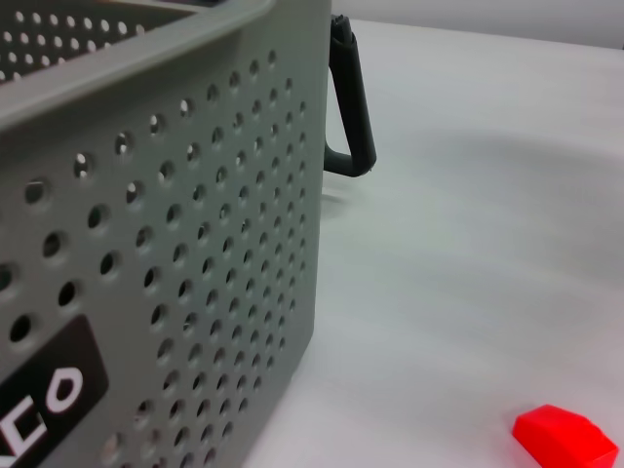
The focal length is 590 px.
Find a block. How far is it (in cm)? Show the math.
Position in the image: (565, 437)
Endpoints: (513, 436), (606, 436)
Size in pixels = 606 - 513 = 93 px
Physical size ~ 3.2 cm
Depth = focal length * physical size / size in pixels = 590 * 3.2 / 93 = 20.3 cm
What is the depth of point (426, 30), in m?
0.75
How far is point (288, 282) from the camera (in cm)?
20.5
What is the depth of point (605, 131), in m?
0.48
